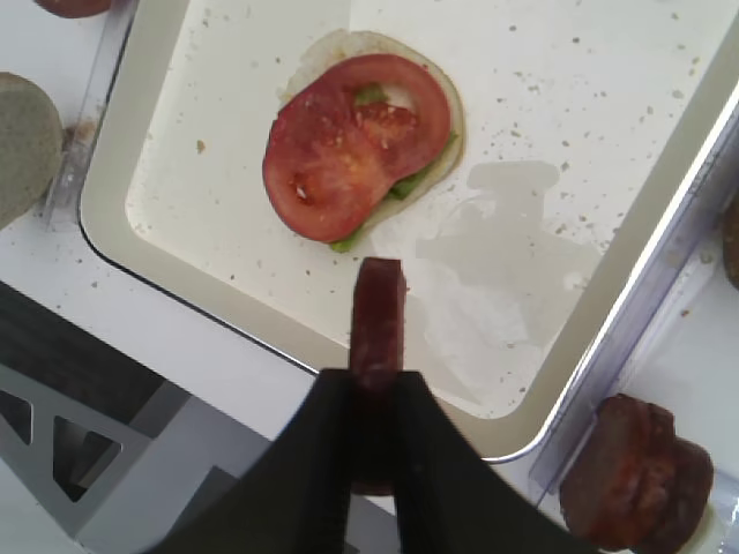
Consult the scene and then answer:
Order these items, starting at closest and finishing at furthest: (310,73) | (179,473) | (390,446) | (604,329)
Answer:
(390,446) < (604,329) < (310,73) < (179,473)

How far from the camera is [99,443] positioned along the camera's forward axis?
1.626 feet

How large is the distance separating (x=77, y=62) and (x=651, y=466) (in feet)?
1.09

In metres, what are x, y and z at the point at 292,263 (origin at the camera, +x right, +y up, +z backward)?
(-0.042, -0.002, -0.292)

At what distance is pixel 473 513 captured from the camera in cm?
6.9

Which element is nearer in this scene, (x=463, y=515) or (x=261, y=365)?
(x=463, y=515)

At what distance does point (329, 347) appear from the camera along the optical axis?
28.8 centimetres

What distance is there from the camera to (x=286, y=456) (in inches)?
3.28

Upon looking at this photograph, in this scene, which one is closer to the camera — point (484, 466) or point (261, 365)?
point (484, 466)

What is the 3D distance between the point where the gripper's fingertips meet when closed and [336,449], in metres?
0.03

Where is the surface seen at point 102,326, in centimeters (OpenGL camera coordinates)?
(-15.7, -3.9, -33.0)

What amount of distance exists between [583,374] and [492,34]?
16.1 cm

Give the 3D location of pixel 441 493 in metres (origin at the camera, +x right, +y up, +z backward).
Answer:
(0.009, -0.031, -0.074)

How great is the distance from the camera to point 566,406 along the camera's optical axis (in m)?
0.27

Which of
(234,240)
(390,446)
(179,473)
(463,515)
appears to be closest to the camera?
(463,515)

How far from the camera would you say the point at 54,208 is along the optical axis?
29.3 cm

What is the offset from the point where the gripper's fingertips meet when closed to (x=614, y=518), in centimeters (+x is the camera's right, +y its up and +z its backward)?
(8.8, -6.2, -8.8)

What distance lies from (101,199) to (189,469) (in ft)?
1.06

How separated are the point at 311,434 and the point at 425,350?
0.20 m

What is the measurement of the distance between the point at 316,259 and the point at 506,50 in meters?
0.13

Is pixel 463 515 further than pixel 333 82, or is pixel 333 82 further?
pixel 333 82

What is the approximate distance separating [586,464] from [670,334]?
0.07 m

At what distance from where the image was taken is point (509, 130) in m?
0.26

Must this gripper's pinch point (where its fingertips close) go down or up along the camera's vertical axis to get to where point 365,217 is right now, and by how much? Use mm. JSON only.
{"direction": "up", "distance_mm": 52}

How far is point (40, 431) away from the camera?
43.0 centimetres

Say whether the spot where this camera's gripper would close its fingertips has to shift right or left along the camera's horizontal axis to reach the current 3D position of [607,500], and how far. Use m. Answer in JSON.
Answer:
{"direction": "right", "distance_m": 0.086}

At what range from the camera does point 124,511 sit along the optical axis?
1.567 feet
